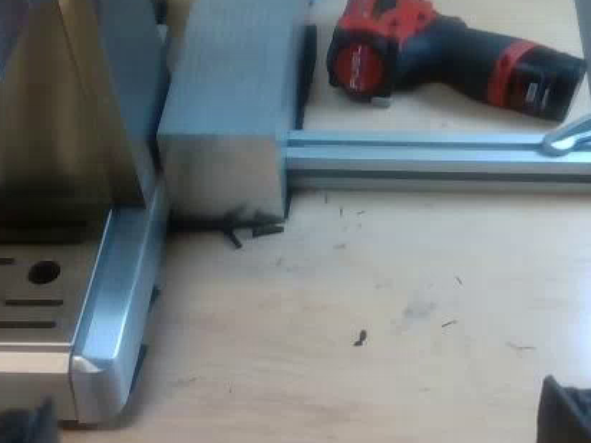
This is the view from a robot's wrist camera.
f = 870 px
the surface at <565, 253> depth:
57.7 centimeters
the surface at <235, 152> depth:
56.5 centimeters
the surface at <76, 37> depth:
46.8 centimeters
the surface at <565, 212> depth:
60.2 centimeters
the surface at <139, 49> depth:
55.0 centimeters
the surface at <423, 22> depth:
68.9 centimeters
